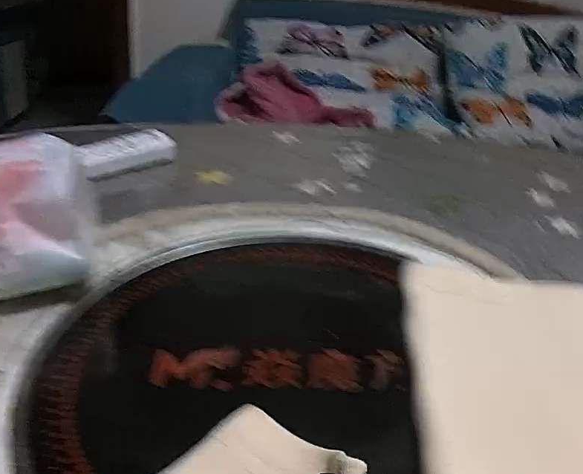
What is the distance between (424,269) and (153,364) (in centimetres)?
14.4

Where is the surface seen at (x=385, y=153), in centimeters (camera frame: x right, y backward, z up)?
(7.8, -46.6, 7.3)

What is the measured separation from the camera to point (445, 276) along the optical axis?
0.912 feet

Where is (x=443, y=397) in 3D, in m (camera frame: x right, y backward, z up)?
(0.059, -0.204, -0.062)

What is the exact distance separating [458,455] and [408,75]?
1.629 meters

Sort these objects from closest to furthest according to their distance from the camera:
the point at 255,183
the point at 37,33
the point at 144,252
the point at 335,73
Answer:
the point at 144,252
the point at 255,183
the point at 335,73
the point at 37,33

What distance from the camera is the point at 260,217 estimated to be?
0.353 meters

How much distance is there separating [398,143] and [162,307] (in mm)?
294

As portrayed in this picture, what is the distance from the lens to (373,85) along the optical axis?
5.350 feet

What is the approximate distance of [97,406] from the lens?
211mm

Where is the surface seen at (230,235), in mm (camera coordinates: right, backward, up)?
(-36, -333, 1)

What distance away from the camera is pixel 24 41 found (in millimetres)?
2920

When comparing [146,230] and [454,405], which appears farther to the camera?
[146,230]

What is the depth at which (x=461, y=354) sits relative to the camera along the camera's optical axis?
8.91 inches

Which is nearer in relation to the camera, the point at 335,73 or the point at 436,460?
the point at 436,460

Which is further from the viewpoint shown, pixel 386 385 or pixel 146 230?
pixel 146 230

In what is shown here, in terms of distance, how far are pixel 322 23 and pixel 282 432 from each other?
1.683m

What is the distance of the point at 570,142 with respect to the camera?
5.462 ft

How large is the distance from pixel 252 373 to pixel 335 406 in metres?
0.039

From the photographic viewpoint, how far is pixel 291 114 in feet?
4.560

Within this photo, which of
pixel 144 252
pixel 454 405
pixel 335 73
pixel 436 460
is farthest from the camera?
pixel 335 73

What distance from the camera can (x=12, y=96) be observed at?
2846 mm

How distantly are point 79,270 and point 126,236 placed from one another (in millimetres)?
64
